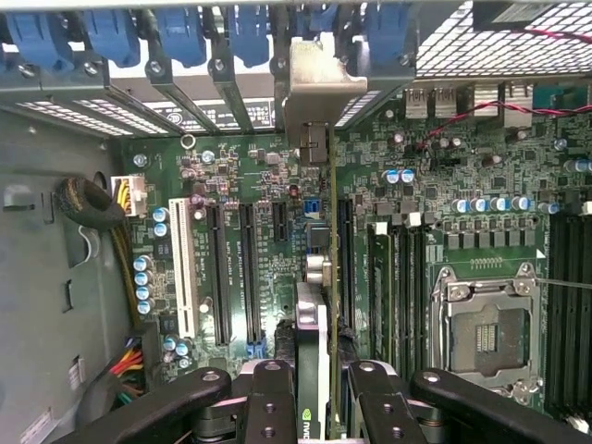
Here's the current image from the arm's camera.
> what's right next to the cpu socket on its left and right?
Banks of memory slots sit on both sides of the CPU socket.
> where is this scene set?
It's the inside of an open metal computer case.
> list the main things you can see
A green motherboard, a graphics card held by a black gripper, a CPU socket, memory slots, a white expansion slot, blue plastic clips and bundled cables.
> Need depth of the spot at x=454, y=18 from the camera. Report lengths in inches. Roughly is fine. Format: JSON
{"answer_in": 5}
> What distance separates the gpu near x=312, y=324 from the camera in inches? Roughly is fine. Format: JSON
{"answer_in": 5}
